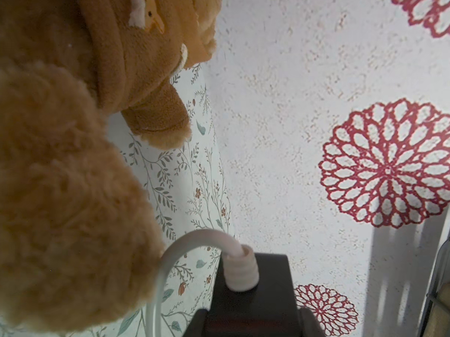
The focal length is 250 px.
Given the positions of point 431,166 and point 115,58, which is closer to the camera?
point 115,58

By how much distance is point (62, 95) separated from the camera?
0.353 feet

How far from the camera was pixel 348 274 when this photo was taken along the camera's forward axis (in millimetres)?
464

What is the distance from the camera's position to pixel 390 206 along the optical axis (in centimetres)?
36.9

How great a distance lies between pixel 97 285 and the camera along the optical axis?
0.306ft

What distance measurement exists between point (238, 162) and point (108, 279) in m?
0.367

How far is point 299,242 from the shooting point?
48.2 cm

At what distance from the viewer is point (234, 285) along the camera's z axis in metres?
0.087

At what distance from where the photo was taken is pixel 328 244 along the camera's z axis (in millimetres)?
454

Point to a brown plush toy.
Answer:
(35, 189)

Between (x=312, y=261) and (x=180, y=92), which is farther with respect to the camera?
(x=312, y=261)

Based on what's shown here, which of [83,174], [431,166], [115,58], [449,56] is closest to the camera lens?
[83,174]

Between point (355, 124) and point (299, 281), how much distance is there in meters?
0.350

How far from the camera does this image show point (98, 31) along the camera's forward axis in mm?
143

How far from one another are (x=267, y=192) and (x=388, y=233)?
22.3cm

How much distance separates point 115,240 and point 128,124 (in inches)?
5.59

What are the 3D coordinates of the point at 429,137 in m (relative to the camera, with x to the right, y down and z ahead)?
(0.280, -0.040, 0.307)

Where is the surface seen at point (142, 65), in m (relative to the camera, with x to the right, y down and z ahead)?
(-0.054, -0.065, 0.182)
